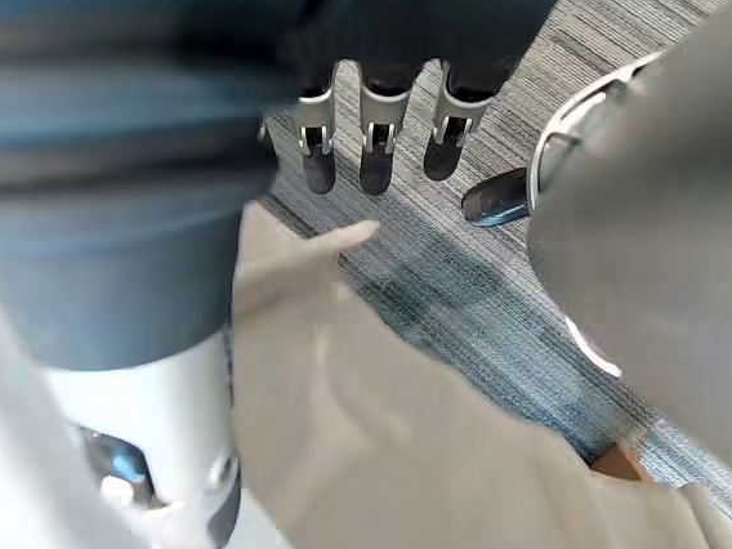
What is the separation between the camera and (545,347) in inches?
25.59

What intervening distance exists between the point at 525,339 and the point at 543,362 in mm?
46

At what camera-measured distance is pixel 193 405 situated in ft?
0.21

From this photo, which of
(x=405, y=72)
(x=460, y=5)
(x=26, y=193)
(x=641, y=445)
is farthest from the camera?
(x=641, y=445)

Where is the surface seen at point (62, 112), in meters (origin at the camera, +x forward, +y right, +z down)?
(0.039, -0.032, -0.017)

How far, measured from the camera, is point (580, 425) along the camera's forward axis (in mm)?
634

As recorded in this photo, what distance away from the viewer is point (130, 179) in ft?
0.15

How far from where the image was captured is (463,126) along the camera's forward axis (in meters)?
0.14

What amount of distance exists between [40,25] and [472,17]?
0.198 ft

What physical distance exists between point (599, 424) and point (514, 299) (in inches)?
9.17

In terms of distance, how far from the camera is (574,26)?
676mm

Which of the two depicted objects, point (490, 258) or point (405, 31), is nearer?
point (405, 31)

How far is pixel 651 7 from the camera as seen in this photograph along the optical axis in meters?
0.67

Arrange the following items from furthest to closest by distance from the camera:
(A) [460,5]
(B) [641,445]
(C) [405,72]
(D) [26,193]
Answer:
(B) [641,445] > (C) [405,72] > (A) [460,5] > (D) [26,193]

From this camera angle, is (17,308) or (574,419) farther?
(574,419)

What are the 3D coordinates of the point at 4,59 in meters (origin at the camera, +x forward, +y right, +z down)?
(0.036, -0.036, -0.021)

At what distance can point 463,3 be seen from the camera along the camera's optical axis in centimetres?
6.2

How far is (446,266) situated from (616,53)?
1.471 feet

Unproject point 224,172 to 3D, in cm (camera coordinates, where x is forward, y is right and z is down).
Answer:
(5.2, -1.9, -1.4)

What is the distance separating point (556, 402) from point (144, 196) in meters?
0.71

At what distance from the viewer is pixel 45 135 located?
4.0 cm

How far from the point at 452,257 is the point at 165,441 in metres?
0.64

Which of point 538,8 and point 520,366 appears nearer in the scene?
point 538,8
